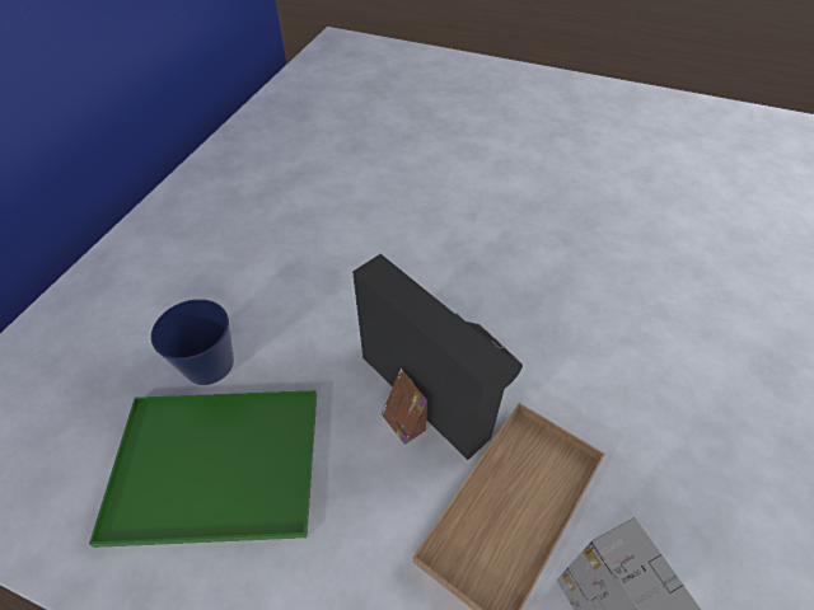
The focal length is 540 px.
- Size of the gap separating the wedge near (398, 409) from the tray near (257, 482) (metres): 0.08
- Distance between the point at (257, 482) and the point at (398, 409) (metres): 0.17
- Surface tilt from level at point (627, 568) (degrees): 0
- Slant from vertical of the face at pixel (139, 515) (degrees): 90
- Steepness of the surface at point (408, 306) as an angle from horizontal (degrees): 0
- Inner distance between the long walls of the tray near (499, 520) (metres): 0.10
